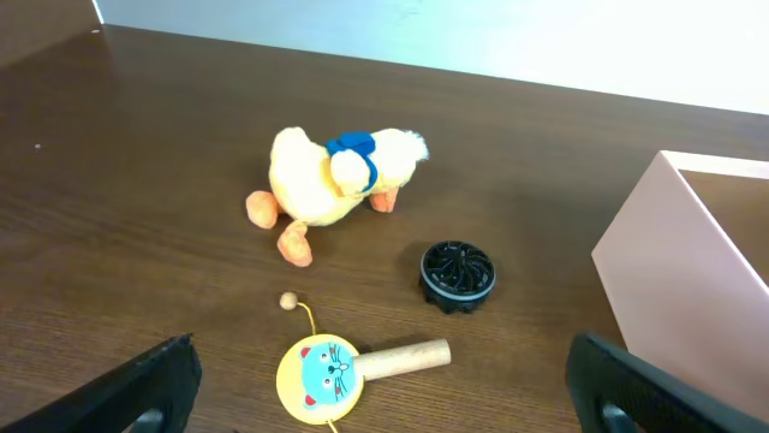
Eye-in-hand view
Trimming the image upward from its lower edge, which of the rattle or the yellow plush duck is the last to be trimmed off? Format: JSON
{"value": "the yellow plush duck"}

In top-left-origin pixel coordinates, would checking whether the y of the rattle exceeds the y of the yellow plush duck return true? Format: JSON
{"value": "yes"}

